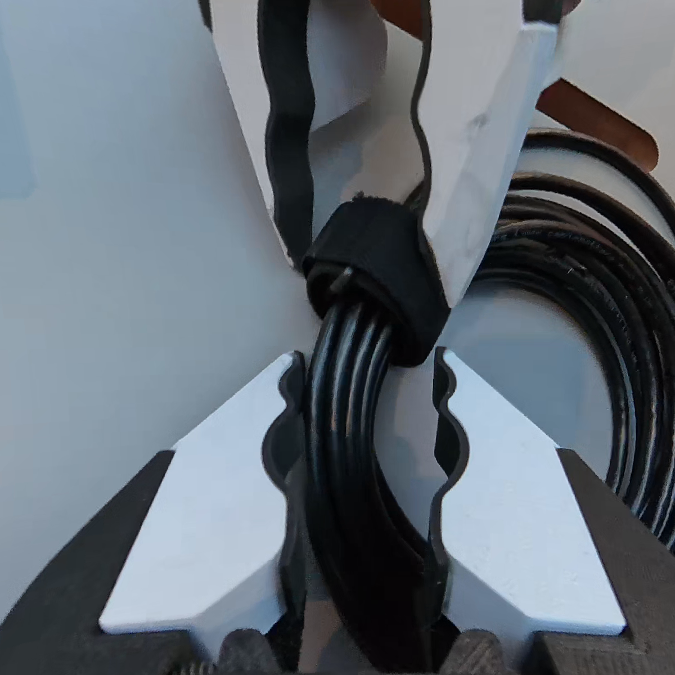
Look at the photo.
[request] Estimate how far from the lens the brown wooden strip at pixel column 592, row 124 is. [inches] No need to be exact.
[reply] approx. 8 in
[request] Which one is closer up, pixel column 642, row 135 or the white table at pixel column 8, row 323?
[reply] the white table at pixel column 8, row 323
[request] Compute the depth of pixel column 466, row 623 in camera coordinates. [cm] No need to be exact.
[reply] approx. 6 cm
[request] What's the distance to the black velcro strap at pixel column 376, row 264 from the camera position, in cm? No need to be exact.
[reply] approx. 12 cm
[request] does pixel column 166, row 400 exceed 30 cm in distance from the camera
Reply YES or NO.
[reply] NO
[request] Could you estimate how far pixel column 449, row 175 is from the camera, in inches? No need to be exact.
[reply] approx. 4 in
